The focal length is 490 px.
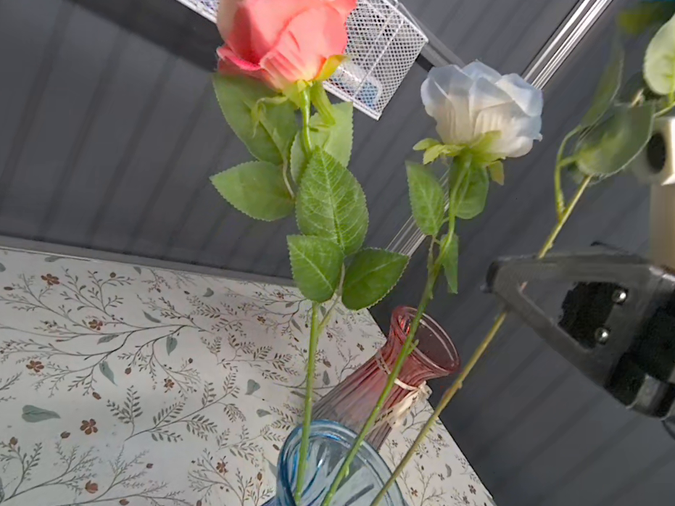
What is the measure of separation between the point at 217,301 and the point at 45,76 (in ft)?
1.141

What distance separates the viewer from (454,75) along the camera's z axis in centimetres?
33.8

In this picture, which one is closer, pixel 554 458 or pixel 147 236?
pixel 147 236

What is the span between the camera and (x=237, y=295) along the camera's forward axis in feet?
2.580

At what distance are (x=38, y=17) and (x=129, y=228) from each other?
0.917 ft

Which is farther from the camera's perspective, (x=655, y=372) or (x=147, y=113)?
(x=147, y=113)

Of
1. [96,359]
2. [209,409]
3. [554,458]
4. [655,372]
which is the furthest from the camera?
[554,458]

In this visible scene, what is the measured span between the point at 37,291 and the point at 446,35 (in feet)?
2.131

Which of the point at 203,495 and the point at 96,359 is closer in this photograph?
the point at 203,495

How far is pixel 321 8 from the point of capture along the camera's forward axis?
0.802 ft

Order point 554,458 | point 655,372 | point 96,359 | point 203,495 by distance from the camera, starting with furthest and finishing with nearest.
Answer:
point 554,458
point 96,359
point 203,495
point 655,372

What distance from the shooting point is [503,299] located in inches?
10.21

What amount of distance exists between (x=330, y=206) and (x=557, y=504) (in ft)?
2.457

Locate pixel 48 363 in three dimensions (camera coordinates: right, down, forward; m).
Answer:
(-0.296, 0.107, 0.504)

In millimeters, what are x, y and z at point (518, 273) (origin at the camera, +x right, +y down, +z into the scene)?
(96, 11, 256)

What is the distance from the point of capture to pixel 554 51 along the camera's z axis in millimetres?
876

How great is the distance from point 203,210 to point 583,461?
0.708m

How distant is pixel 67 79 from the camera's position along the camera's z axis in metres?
0.546

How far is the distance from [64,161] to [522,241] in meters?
0.733

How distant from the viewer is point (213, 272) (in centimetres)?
79.8

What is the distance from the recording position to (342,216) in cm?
28.4

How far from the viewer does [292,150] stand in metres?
0.278

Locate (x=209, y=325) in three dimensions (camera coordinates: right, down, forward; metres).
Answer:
(-0.181, 0.097, 0.694)
